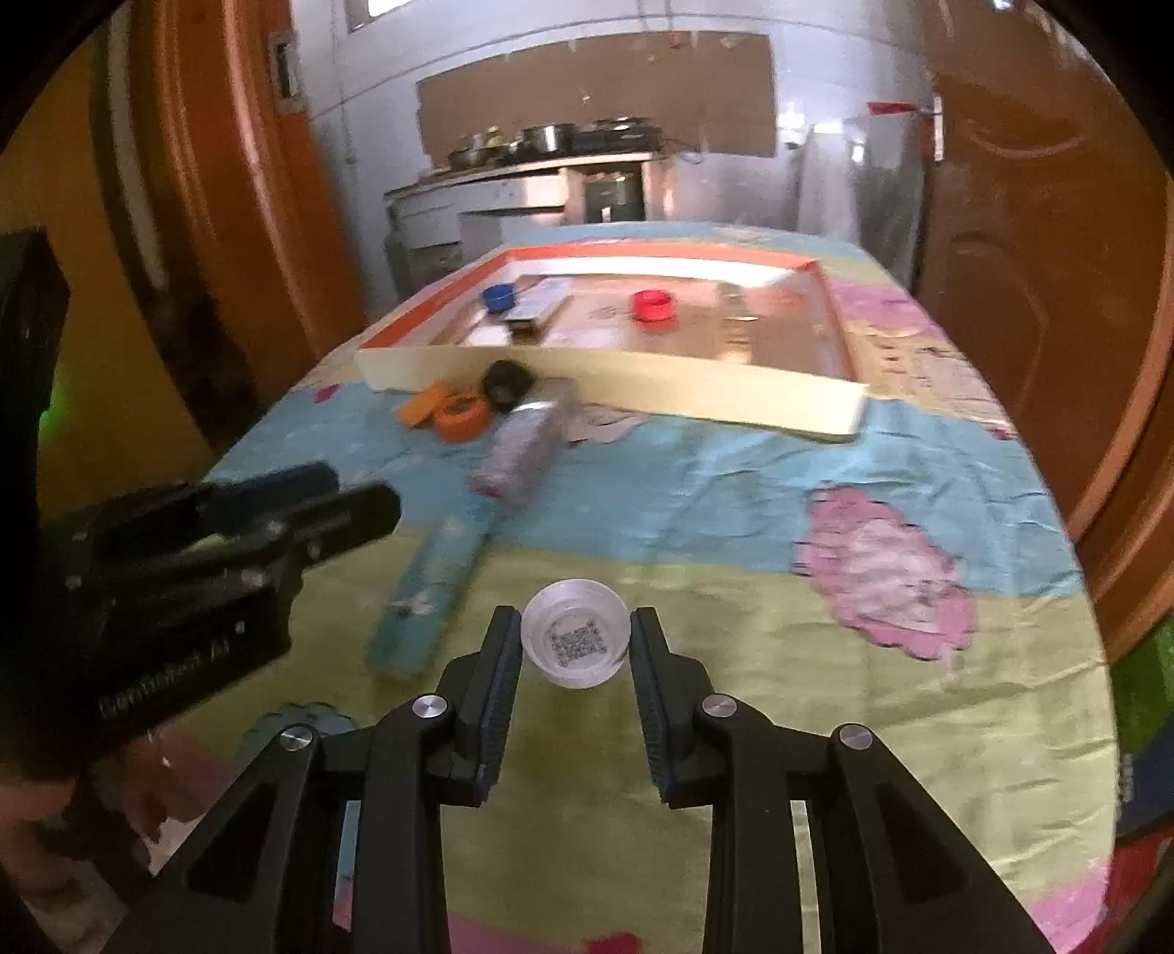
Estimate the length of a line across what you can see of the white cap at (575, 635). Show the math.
Actual size ≈ 3.2 cm
Endpoints: (573, 690), (578, 578)
Apparent size = sqrt((578 - 573)^2 + (690 - 578)^2) = 112 px
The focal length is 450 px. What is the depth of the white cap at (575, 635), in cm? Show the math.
Depth = focal length * actual size / apparent size = 450 * 3.2 / 112 = 12.9 cm
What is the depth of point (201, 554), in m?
0.077
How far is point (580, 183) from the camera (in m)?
1.478
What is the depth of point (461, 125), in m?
1.684
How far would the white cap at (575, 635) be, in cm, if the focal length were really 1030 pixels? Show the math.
Depth = focal length * actual size / apparent size = 1030 * 3.2 / 112 = 29.4 cm
